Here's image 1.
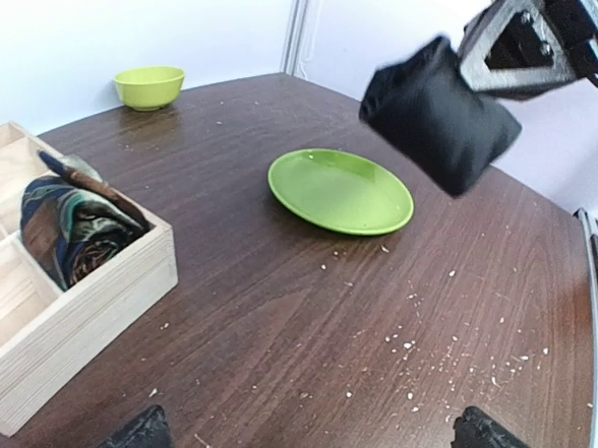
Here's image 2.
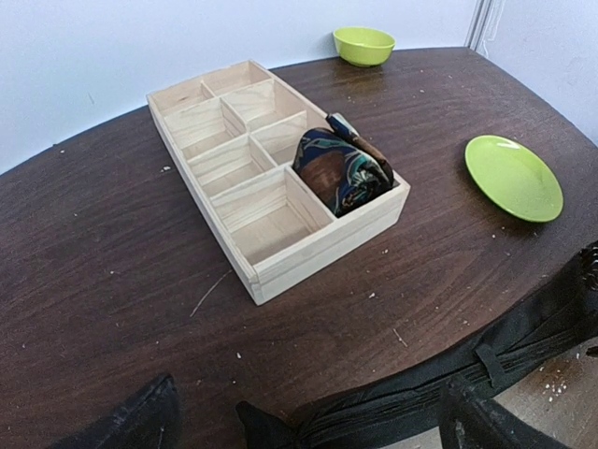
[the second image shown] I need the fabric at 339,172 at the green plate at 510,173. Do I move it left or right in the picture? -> right
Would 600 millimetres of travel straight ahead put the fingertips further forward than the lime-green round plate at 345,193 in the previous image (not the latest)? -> yes
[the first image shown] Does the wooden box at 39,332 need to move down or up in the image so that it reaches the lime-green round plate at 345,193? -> up
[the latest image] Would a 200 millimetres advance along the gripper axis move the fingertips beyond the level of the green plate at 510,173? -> no
